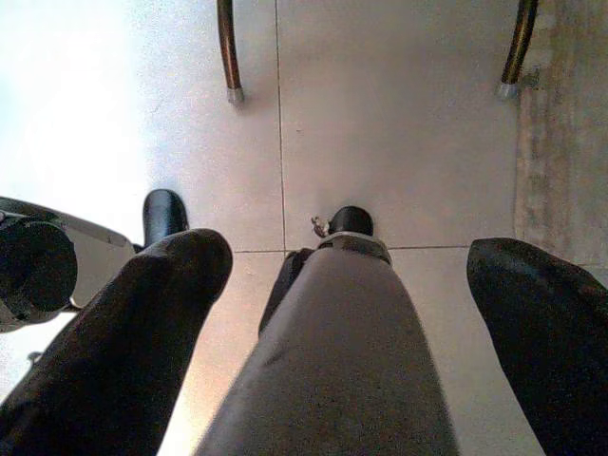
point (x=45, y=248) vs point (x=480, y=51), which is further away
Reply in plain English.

My answer is point (x=480, y=51).

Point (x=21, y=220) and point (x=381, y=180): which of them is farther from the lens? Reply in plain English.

point (x=381, y=180)

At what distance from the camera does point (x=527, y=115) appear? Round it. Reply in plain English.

57 cm, roughly.

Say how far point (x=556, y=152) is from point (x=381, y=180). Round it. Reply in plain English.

Estimated: 26 cm.

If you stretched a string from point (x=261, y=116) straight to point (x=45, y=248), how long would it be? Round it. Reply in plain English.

Just about 37 cm.

